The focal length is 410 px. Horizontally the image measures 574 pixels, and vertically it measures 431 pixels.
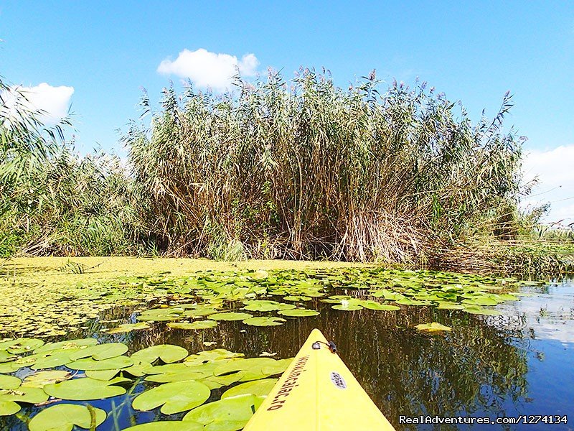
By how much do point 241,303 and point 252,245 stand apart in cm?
293

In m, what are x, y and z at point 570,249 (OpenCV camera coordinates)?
(4.25, 0.51, 6.08)

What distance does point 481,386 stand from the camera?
4.74ft

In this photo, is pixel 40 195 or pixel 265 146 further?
pixel 265 146

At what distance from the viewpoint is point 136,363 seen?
1518 mm

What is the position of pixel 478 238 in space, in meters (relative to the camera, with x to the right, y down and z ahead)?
(2.33, 0.28, 4.94)

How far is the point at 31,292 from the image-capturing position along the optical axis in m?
3.03

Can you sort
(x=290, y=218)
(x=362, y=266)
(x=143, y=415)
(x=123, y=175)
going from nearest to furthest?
(x=143, y=415)
(x=362, y=266)
(x=290, y=218)
(x=123, y=175)

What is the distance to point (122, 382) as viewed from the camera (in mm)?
1375

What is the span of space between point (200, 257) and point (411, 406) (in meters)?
4.81

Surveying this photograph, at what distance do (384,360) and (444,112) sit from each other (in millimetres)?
4677

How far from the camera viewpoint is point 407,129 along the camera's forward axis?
540cm

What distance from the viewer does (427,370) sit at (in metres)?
1.56

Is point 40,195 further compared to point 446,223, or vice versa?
point 446,223

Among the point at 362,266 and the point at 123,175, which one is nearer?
the point at 362,266

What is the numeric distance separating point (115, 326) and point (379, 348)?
138 cm

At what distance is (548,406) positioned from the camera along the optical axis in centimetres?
131

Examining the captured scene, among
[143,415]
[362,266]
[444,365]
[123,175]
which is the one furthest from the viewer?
[123,175]

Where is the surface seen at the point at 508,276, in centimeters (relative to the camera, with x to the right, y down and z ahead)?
(249, 68, 457)

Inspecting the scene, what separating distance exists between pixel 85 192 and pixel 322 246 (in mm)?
3698

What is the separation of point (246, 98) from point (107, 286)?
3396mm

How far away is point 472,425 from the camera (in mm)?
1174

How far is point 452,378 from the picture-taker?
1500mm
